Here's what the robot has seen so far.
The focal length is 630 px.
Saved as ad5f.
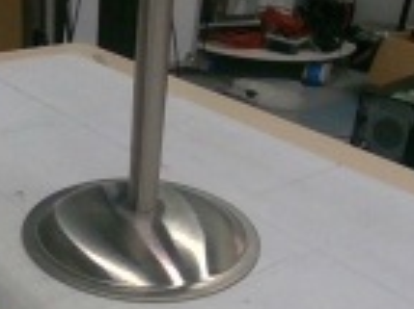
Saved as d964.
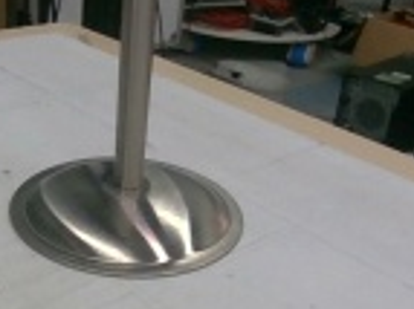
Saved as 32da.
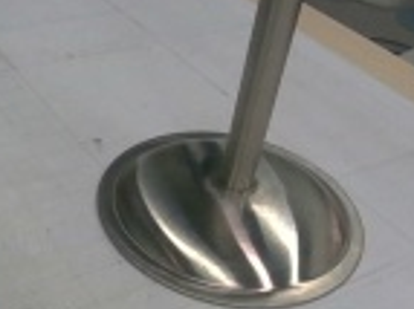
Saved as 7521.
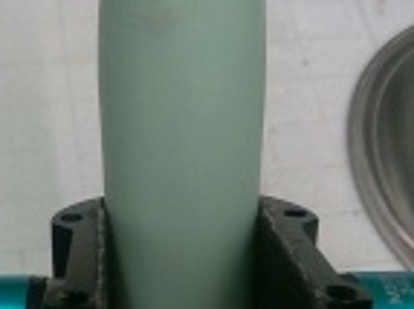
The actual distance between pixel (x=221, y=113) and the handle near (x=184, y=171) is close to 0.009 m.
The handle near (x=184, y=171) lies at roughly 0.083 m from the camera.
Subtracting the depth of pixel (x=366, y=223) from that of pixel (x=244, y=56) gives -0.143 m.
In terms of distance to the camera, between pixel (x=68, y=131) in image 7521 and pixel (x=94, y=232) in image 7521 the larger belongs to pixel (x=68, y=131) in image 7521.
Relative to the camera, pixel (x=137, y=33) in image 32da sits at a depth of 0.530 m.
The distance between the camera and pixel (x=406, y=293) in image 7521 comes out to 0.080 m.
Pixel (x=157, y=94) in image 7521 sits 0.083 m from the camera.
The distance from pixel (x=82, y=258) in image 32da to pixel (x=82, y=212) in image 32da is 0.035 m.
